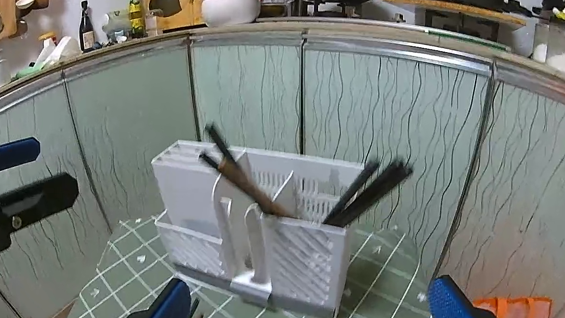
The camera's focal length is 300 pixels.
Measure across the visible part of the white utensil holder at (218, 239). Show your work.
Real span ~ 17.9 cm
Edge pixels: (239, 294), (259, 149)
Apparent span = sqrt((259 - 239)**2 + (294 - 149)**2) = 146 px
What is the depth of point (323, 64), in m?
0.664
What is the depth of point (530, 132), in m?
0.466
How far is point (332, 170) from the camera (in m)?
0.318
